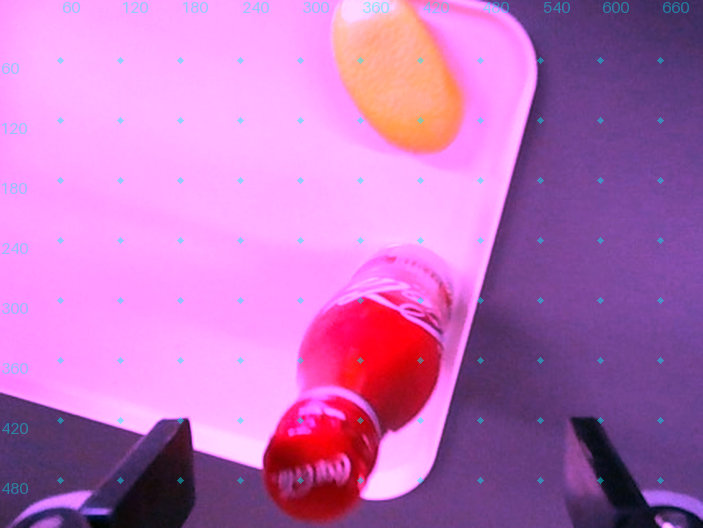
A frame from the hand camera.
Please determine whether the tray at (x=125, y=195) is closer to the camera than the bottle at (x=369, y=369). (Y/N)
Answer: N
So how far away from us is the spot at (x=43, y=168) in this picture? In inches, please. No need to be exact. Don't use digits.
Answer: Fourteen inches
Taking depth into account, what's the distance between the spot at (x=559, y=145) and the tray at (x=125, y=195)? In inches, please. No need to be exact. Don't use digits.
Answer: Nine inches
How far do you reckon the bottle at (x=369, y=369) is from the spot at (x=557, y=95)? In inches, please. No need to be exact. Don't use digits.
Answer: Seven inches
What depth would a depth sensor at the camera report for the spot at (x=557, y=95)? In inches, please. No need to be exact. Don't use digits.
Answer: Twelve inches
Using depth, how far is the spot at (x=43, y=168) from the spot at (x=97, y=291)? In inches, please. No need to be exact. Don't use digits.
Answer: Three inches
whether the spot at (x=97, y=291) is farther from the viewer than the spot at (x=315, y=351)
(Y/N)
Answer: Y
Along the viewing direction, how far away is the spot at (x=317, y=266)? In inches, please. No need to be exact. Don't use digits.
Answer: Fourteen inches
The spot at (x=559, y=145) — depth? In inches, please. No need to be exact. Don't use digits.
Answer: Twelve inches
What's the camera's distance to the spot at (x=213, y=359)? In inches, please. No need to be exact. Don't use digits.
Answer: Fifteen inches
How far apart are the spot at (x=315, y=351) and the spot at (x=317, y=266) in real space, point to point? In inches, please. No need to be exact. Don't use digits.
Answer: Five inches
